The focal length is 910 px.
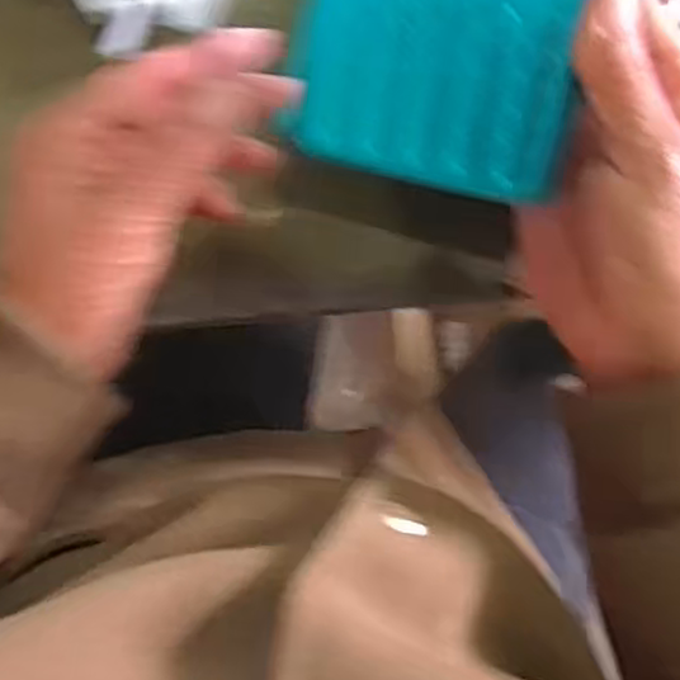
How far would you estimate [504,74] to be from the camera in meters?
0.29

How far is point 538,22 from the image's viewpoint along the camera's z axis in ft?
0.91

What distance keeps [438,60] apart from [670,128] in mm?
77

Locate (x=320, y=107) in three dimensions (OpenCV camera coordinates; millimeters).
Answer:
(-7, -81, 309)

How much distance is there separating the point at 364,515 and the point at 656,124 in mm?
146

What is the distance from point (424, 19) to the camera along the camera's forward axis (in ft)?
0.95

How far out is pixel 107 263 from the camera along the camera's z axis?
304mm

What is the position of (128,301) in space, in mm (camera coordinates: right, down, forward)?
(-72, -14, 314)

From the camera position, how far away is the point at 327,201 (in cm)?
40.2

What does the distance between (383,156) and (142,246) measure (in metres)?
0.09

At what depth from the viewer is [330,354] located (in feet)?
3.74

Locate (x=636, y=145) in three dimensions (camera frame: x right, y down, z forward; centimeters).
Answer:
(8.8, -5.8, 26.6)

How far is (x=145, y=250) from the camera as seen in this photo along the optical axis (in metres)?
0.31

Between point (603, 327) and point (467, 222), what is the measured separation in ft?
0.40

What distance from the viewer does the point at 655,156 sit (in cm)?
26.4

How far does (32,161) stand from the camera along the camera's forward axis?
30.9 centimetres
